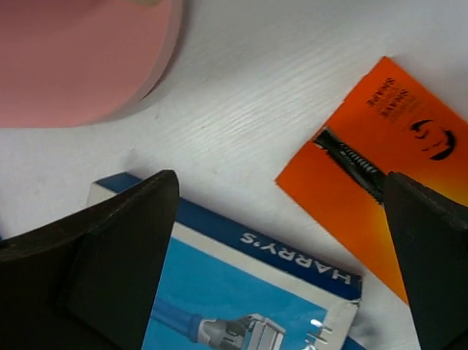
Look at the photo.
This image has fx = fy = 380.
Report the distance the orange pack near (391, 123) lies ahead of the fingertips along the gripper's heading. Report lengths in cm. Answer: 5.4 cm
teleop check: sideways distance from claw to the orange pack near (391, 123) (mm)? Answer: right: 64 mm
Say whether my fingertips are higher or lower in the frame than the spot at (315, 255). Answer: higher
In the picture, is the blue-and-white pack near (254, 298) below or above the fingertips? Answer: below
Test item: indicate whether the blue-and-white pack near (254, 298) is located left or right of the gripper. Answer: left
